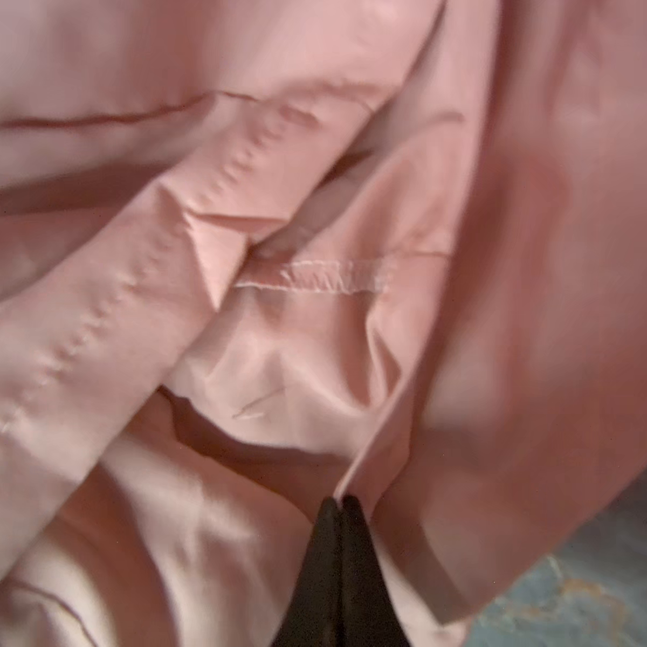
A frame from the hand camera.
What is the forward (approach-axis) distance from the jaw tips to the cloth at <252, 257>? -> 2.8 cm
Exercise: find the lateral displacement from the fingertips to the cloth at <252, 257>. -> left 2.0 cm
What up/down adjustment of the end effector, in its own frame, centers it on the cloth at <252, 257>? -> up 5.8 cm
